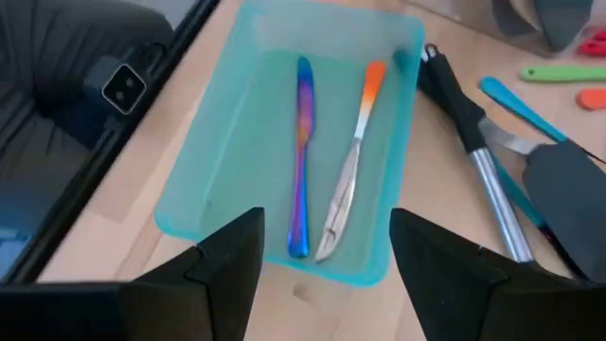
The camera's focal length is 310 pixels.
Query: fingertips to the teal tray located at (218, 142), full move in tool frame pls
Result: Left: 4.1 in, down: 1.4 in and forward: 9.1 in.
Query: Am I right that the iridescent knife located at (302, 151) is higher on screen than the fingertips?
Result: Yes.
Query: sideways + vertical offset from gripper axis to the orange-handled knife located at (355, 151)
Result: Right: 1.8 in and down: 1.6 in.
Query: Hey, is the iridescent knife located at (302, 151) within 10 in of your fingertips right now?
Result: Yes.
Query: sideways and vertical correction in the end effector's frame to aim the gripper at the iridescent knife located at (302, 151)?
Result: Left: 0.4 in and down: 1.6 in.
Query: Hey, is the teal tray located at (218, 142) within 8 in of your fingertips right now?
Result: No.
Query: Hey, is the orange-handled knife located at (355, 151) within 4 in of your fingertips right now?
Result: No.
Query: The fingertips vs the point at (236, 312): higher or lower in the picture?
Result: Higher.
